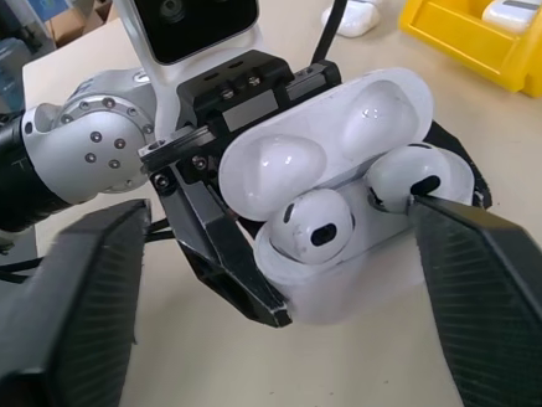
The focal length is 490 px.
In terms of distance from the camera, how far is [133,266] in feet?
0.295

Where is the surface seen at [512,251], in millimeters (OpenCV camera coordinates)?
(35, 7, 73)

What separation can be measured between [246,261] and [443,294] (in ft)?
0.186

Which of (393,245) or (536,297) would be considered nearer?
(536,297)

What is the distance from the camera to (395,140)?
0.114 m

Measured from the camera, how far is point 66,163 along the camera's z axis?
241mm

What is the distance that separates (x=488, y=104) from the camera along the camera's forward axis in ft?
0.997

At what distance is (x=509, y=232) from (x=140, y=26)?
127 mm

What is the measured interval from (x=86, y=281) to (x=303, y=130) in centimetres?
6.3

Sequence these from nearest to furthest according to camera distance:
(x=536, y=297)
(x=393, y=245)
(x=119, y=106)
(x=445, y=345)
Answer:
(x=536, y=297), (x=445, y=345), (x=393, y=245), (x=119, y=106)

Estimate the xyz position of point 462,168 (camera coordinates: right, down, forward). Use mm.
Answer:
(45, -8, 116)

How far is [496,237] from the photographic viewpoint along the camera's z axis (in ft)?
0.246

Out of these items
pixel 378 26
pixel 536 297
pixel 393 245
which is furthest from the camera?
pixel 378 26

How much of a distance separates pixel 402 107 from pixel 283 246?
0.042 m

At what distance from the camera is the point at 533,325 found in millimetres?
63

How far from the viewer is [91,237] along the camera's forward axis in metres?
0.075

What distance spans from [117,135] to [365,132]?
16.0 centimetres

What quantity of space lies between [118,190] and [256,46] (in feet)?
0.406

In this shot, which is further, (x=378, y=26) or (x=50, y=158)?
(x=378, y=26)

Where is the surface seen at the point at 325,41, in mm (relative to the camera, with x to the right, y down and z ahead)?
(26, -77, 230)

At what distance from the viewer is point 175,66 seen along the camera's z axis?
174 millimetres

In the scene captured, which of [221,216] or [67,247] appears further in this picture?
[221,216]

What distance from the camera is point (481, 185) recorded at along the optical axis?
129 millimetres
